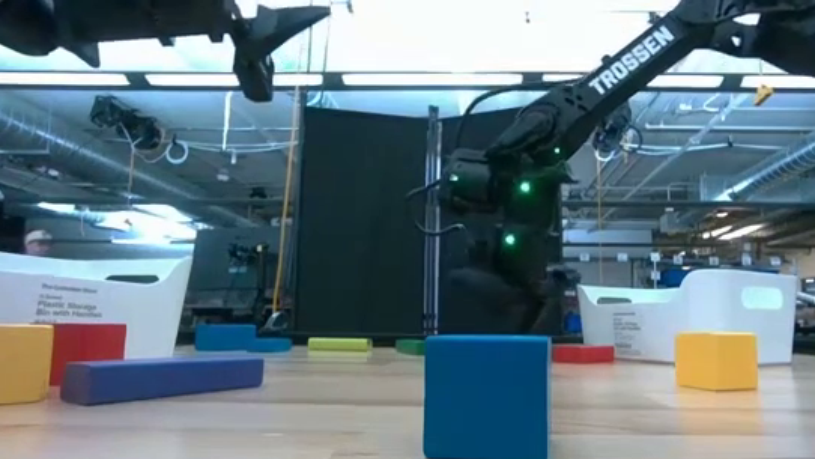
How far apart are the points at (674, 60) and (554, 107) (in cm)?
13.3
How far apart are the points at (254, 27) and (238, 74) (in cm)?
4.6
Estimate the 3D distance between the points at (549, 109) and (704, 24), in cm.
16.4
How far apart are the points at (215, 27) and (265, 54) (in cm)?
4.4
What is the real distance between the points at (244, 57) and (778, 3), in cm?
48.5
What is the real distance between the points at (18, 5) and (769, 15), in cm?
62.6
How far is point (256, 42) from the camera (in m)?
0.444
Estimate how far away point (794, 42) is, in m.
0.445
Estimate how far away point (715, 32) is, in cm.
50.1
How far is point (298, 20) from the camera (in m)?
0.449
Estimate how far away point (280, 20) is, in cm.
45.3
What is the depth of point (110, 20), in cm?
40.8
